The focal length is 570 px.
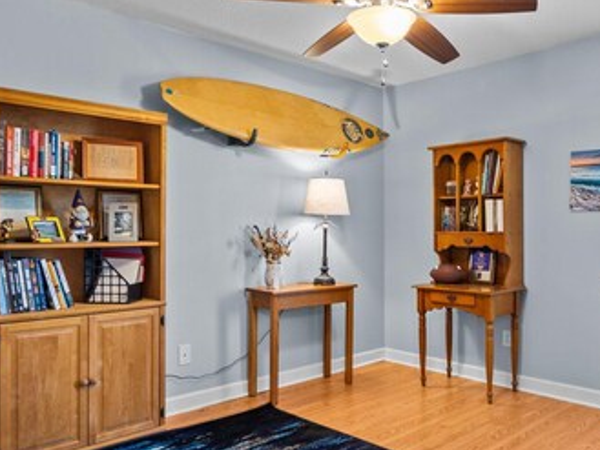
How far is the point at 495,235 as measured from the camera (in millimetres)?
3877

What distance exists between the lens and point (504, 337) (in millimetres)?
4053

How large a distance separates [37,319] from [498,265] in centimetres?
286

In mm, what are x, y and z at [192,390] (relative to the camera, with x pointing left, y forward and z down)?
(690, 3918, 1110)

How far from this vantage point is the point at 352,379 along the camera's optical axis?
441 cm

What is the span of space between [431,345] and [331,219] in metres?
1.35

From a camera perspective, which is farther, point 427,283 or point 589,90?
point 427,283

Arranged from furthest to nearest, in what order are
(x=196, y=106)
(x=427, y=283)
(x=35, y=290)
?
(x=427, y=283) > (x=196, y=106) > (x=35, y=290)

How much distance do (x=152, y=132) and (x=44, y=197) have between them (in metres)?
0.68

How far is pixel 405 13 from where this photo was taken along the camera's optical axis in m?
2.31

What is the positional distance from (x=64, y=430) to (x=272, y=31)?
2.63 meters

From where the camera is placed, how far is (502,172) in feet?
12.6

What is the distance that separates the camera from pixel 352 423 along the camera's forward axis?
11.3 feet

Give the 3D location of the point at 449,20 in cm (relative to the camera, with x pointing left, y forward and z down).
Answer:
(-93, 343, -126)

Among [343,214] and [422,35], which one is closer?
[422,35]

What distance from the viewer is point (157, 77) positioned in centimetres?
384

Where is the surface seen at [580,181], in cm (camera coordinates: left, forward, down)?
(-190, 358, -30)

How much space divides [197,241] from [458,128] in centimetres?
221

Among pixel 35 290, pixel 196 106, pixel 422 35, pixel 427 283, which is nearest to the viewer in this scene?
pixel 422 35

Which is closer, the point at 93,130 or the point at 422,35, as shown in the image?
the point at 422,35

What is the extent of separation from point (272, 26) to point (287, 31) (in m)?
0.12

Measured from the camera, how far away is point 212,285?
403cm

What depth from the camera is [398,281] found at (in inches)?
194
